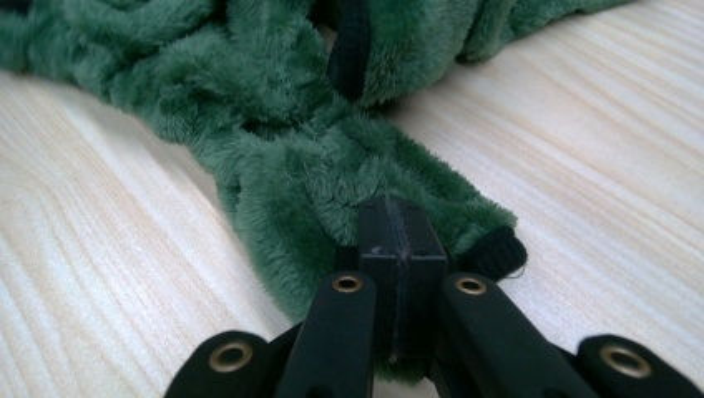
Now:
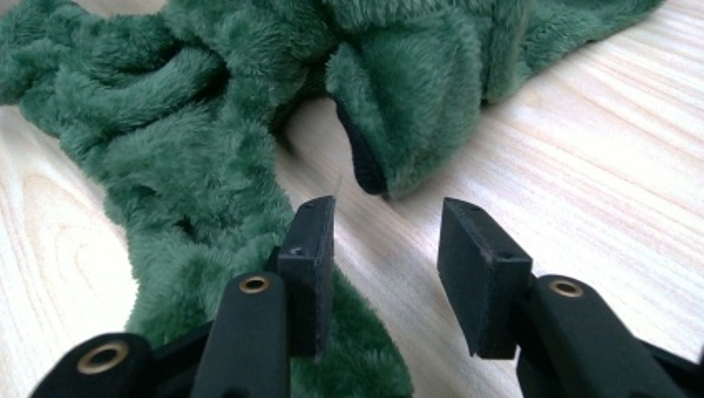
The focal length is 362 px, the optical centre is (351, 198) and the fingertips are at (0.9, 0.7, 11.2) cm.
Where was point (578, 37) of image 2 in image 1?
[567, 4]
